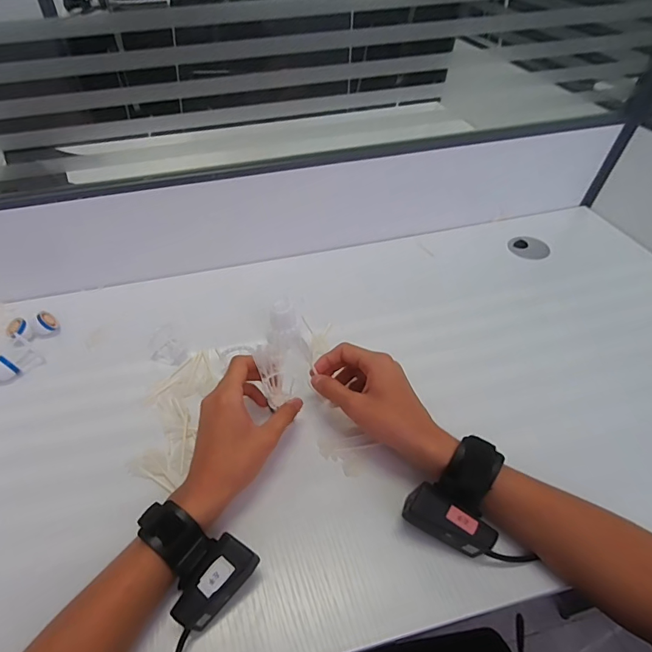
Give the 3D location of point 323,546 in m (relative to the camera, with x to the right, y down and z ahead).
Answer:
(-0.003, 0.193, 0.349)

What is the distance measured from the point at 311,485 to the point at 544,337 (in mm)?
469

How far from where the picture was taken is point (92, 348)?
502 mm

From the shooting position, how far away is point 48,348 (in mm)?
483

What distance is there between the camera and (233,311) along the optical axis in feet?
1.974

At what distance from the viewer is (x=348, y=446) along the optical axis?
0.423 meters

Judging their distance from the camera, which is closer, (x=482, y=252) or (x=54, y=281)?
(x=54, y=281)

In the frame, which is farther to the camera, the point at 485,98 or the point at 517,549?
the point at 485,98

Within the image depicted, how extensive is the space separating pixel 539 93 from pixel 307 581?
100.7 cm

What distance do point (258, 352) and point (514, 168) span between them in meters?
0.573

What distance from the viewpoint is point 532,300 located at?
68.9cm

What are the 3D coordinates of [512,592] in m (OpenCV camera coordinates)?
(0.152, 0.221, 0.343)

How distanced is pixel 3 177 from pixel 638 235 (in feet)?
3.230

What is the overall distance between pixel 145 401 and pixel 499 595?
38.2 cm

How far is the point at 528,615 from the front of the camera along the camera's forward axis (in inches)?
38.10

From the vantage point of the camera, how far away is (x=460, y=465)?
35.6 centimetres

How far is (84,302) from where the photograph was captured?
1.779 feet

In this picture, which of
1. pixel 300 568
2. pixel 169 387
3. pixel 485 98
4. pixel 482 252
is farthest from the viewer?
pixel 485 98

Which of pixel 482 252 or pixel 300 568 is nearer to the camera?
pixel 300 568

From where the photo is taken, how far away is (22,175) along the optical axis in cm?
63.1

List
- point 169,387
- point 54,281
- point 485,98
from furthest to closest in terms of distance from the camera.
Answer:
1. point 485,98
2. point 54,281
3. point 169,387

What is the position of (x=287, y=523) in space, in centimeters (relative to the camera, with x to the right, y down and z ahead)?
(-3.5, 17.7, 35.6)

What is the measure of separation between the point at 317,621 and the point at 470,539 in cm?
13.9
